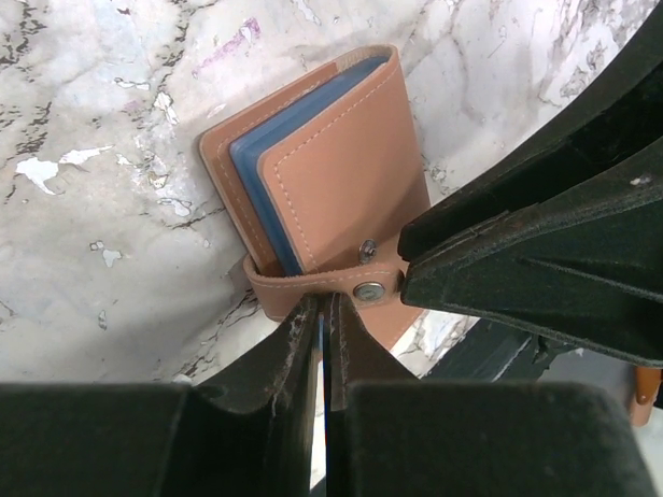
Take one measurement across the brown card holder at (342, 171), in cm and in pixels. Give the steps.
Real size ≈ 10.2 cm
Edges: (291, 83), (391, 347)
Size in the image = √((391 − 291)² + (347 − 83)²) = 282 px
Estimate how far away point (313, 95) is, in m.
0.15
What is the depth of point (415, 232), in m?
0.15
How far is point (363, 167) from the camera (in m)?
0.15
